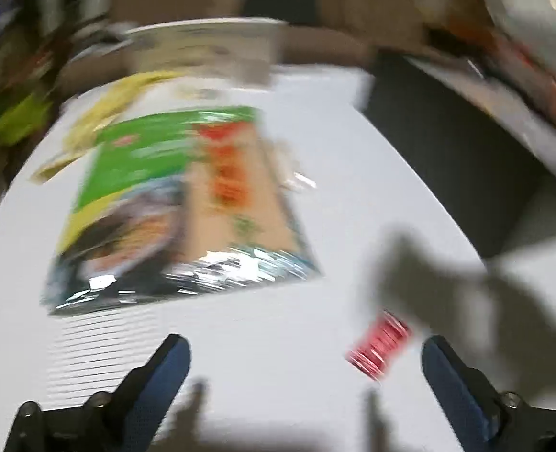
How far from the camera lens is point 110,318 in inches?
7.08

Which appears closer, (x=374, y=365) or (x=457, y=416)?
(x=457, y=416)

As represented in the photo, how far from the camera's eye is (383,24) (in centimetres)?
129.0

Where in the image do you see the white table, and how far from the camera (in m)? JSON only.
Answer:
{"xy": [260, 377], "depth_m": 0.160}

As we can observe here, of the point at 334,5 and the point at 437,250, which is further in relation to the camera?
the point at 334,5

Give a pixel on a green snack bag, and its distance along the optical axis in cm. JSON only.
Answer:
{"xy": [164, 195], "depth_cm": 26.5}

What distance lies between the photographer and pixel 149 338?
0.566 feet

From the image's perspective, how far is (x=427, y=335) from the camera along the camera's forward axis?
18.2 centimetres

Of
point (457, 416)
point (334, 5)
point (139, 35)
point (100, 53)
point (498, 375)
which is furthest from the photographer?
point (334, 5)

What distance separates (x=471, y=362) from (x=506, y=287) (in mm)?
99

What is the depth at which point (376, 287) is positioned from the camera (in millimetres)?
210

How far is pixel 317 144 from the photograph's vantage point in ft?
1.145

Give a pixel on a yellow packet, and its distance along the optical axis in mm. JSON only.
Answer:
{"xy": [116, 99], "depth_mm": 358}

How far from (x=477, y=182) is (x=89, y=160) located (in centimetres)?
43.9

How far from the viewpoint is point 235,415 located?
0.467 ft

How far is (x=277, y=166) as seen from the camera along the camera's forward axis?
30.7cm

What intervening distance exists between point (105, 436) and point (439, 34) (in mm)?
1975

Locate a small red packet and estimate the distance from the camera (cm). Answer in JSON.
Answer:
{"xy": [379, 345], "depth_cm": 17.6}

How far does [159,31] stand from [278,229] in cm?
41.2

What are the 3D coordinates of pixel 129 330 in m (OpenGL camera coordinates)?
(-0.103, -0.068, -0.175)

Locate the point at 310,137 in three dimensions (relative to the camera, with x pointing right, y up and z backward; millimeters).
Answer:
(40, 113, -363)
